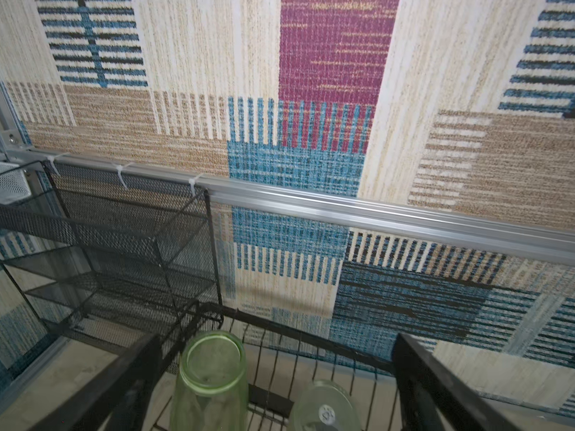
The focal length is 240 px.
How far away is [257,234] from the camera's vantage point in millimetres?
463

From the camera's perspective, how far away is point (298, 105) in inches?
13.36

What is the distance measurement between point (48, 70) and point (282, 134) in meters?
0.39

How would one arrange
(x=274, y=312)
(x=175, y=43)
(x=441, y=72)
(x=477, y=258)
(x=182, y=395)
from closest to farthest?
1. (x=182, y=395)
2. (x=441, y=72)
3. (x=175, y=43)
4. (x=477, y=258)
5. (x=274, y=312)

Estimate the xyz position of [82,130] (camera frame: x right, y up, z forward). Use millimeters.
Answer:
(-362, 141, 409)

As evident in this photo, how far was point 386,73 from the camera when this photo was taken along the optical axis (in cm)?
30.7

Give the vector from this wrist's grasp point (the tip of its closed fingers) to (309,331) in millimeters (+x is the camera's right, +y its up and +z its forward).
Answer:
(52, -193, 453)

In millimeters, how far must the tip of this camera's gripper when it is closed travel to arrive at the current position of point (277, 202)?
264

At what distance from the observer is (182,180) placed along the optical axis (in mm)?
361

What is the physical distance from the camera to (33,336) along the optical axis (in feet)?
1.74

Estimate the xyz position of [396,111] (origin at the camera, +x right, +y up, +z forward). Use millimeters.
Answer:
(143, 129, 326)

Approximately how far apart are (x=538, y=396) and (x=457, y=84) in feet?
1.99

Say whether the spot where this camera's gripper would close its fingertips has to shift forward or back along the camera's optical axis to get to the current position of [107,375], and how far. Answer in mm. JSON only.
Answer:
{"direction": "back", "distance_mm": 26}

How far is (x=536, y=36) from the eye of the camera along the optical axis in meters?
0.27

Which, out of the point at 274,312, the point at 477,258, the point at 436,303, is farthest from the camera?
the point at 274,312

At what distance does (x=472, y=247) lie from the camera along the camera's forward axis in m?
0.32

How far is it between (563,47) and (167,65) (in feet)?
1.56

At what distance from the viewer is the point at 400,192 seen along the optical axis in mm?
379

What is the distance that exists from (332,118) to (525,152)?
250mm

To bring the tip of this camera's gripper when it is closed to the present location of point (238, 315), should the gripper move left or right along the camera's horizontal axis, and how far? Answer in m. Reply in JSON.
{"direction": "left", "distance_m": 0.064}

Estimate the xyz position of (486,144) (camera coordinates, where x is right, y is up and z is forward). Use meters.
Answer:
(0.259, 0.088, 0.329)

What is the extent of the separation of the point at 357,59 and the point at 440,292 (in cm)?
39.5

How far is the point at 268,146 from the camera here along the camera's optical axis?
375 millimetres

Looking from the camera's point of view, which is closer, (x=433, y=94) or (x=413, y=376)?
(x=413, y=376)

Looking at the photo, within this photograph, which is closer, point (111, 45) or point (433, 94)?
point (433, 94)

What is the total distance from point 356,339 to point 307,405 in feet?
1.21

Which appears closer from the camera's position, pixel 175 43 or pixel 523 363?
pixel 175 43
